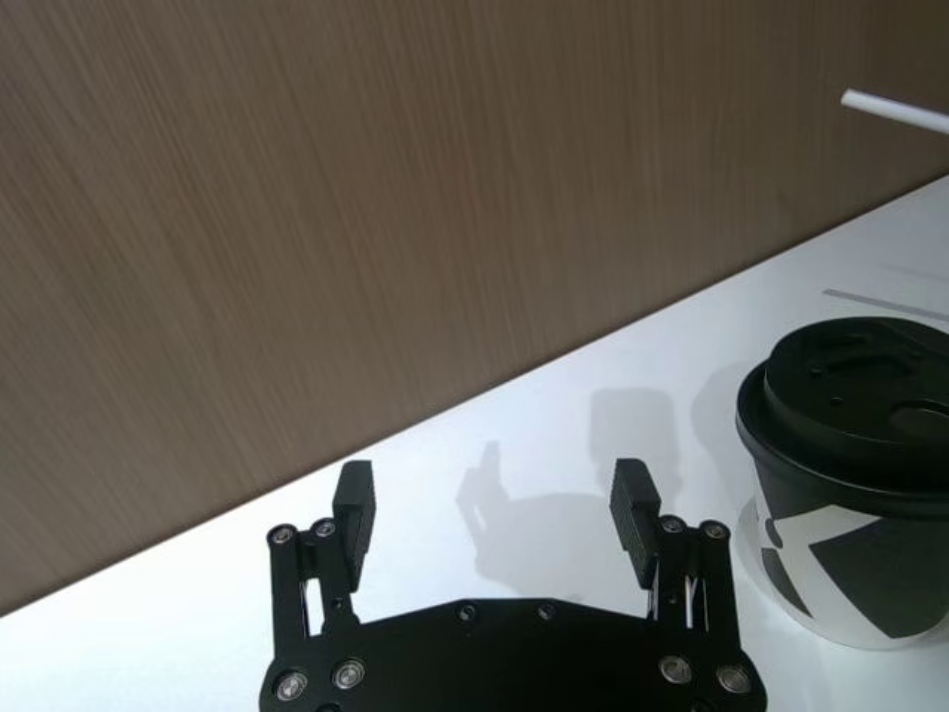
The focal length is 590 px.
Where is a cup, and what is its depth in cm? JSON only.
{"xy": [851, 505], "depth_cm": 17.6}
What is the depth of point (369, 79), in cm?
31.9
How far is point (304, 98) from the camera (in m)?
0.31
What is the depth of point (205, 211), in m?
0.31
